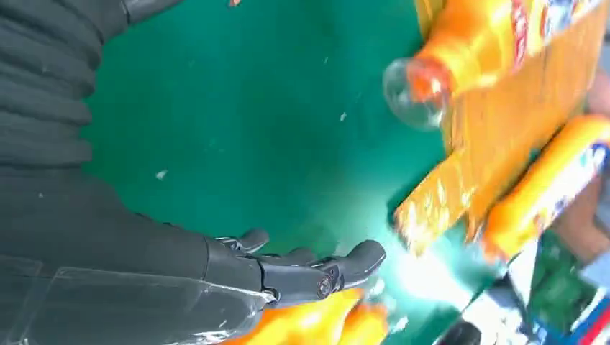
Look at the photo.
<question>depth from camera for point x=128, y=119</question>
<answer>Depth: 19.1 centimetres.</answer>
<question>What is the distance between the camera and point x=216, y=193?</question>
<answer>Roughly 24.5 centimetres.</answer>
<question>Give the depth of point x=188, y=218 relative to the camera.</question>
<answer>About 24.0 centimetres from the camera.</answer>
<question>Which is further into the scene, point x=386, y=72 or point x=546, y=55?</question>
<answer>That would be point x=546, y=55.</answer>
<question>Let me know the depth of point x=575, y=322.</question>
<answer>205.4 centimetres from the camera.</answer>
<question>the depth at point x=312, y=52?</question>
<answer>Depth: 23.8 centimetres.</answer>
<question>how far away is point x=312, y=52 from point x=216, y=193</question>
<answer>roughly 13.2 centimetres</answer>
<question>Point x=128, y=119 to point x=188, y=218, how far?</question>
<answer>Around 8.5 centimetres, point to point.</answer>
